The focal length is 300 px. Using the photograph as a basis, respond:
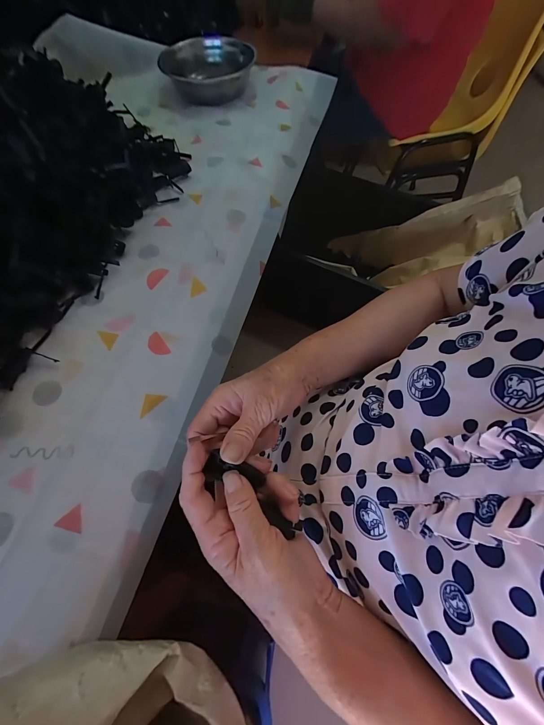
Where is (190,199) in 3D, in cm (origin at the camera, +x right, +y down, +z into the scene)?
(-13.9, -27.7, 50.7)

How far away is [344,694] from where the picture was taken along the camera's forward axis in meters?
0.184

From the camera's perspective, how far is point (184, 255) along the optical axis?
446 millimetres

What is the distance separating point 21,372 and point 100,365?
96mm

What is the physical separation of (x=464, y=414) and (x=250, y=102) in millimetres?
760

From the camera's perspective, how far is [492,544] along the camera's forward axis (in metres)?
0.163

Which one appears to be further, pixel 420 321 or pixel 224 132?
pixel 224 132

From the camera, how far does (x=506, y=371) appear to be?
18.0 cm

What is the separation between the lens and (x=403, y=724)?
0.599 ft

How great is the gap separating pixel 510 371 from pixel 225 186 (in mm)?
512

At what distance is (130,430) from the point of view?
33.4cm

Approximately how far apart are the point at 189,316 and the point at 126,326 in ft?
0.272

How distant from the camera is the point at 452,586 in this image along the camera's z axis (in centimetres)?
17.7

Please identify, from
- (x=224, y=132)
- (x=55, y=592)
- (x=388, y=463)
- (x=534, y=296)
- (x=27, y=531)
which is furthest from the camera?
(x=224, y=132)

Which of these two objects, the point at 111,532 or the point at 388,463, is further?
the point at 111,532

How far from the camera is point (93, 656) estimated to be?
0.231m

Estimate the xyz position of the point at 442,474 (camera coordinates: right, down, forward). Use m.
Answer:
(0.113, 0.074, 0.198)

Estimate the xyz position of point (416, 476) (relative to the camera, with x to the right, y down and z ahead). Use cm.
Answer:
(10.7, 8.5, 22.1)

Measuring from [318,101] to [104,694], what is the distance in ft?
3.093

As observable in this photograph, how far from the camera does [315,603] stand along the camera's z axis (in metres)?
0.199

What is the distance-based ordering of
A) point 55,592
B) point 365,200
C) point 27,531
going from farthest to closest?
1. point 365,200
2. point 27,531
3. point 55,592

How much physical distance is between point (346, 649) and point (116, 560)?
212 mm

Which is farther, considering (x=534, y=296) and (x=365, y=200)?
(x=365, y=200)
